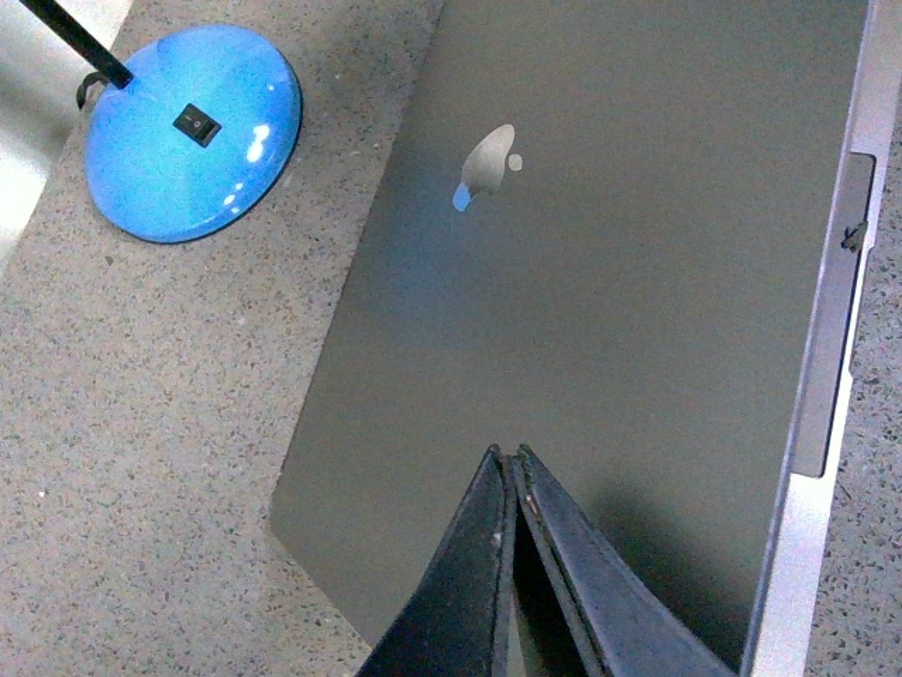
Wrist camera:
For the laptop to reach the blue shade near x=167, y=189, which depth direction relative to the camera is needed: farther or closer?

farther

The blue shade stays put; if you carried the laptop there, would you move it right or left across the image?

left

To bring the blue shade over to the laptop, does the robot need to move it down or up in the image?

down

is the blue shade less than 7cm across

no

